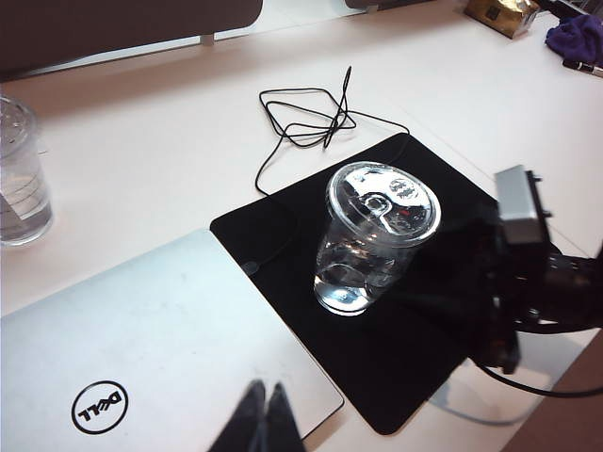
**Question:** How close are the fingertips to the cup at (383, 212), distance-wise in centimeters? Number only.
**Answer:** 26.4

**Question:** Gripper needs to go left or right to reach the laptop at (138, 358)?
**Answer:** left

**Question:** Question for the scene: gripper goes 38 cm ahead in its facing direction — is the laptop at (138, 358) still beyond it?
**Answer:** No

